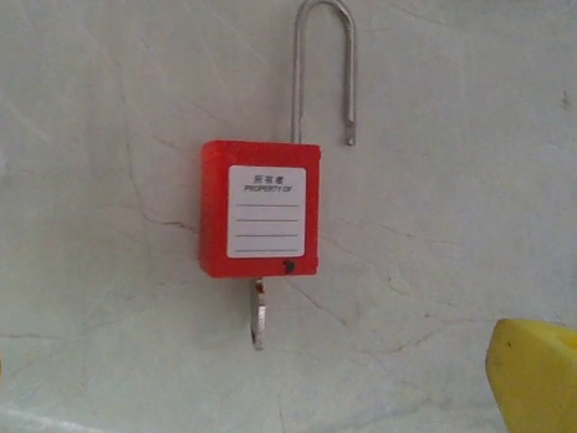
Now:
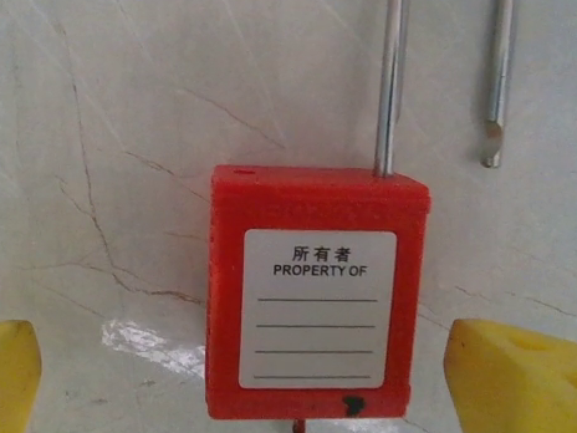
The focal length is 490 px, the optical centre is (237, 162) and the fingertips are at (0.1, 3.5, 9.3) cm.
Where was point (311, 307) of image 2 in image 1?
[264, 210]
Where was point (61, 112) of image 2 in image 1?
[115, 112]
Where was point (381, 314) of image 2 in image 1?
[300, 213]
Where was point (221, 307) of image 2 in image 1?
[217, 210]
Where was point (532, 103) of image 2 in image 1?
[368, 113]
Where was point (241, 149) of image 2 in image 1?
[217, 135]
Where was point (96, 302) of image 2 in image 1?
[130, 230]
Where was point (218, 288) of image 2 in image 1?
[215, 199]
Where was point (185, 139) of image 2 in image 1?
[185, 129]
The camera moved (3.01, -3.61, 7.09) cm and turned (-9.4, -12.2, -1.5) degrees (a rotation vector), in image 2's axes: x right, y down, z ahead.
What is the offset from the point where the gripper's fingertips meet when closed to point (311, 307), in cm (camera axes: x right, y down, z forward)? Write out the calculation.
Match in image 1: (264, 210)
Lens distortion: small
With the camera's turn undone = (264, 210) rotated by (9.4, 12.2, 1.5) degrees = (371, 131)
Shift in y = 131 − 307 = -176 px
Pixels from centre = 131 − 162 = -31 px
Depth = (focal length × move down − pixels from centre × move ahead) / shift = (490 × (-3.61) − (-31) × 7.09) / (-176) = (-1768.9 − (-219.79)) / (-176) = -1549.11 / (-176) = 8.8 cm
Right of the camera = (x − centre x) × depth / focal length = (311 − 237) × 8.8 / 490 = 1.3 cm
Down from the camera = (y − centre y) × depth / focal length = (307 − 162) × 8.8 / 490 = 2.6 cm
Offset = (right, down, depth) − fingertips = (1.3, 2.6, 8.8) − (0.1, 3.5, 9.3) = (1.2, -0.9, -0.5) cm
If I closed now, would that point be between the fingertips? yes
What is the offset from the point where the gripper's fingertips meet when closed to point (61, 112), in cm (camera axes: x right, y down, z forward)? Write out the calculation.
Match in image 1: (115, 112)
Lens distortion: small
With the camera's turn undone = (115, 112) rotated by (9.4, 12.2, 1.5) degrees = (222, 29)
Shift in x = 222 − 61 = 161 px
Pixels from centre = 222 − 237 = -15 px
Depth = (focal length × move right − pixels from centre × move ahead) / shift = (490 × 3.01 − (-15) × 7.09) / 161 = (1474.9 − (-106.35)) / 161 = 1581.25 / 161 = 9.8 cm
Right of the camera = (x − centre x) × depth / focal length = (61 − 237) × 9.8 / 490 = -3.5 cm
Down from the camera = (y − centre y) × depth / focal length = (112 − 162) × 9.8 / 490 = -1.0 cm
Offset = (right, down, depth) − fingertips = (-3.5, -1.0, 9.8) − (0.1, 3.5, 9.3) = (-3.6, -4.5, 0.5) cm
If I closed now, would that point be between the fingertips? no
